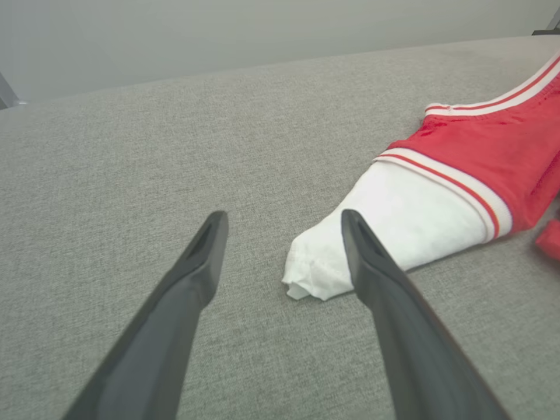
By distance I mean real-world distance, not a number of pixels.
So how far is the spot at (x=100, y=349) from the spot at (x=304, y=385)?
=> approximately 3.8 inches
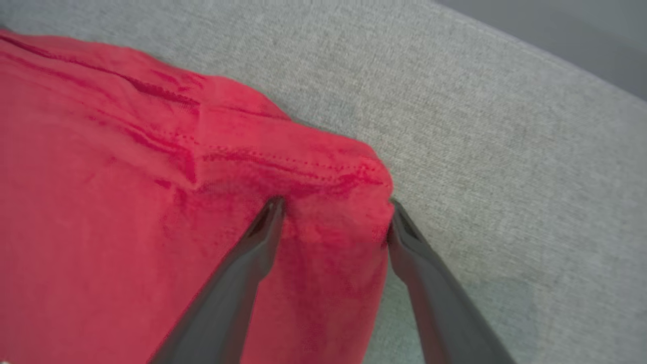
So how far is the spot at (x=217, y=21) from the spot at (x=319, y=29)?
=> approximately 2.0 inches
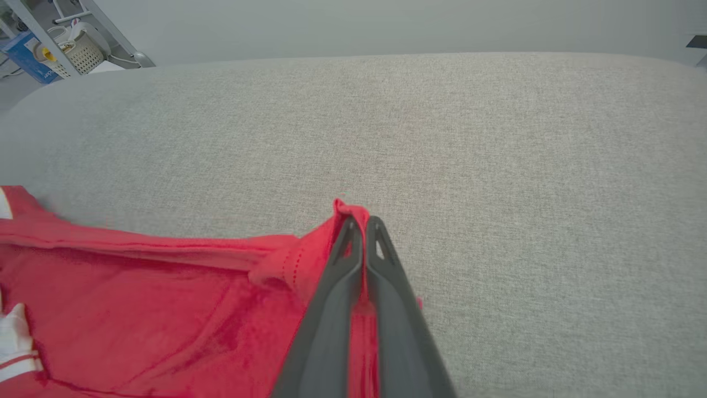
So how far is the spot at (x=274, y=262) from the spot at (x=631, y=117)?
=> approximately 11.7 inches
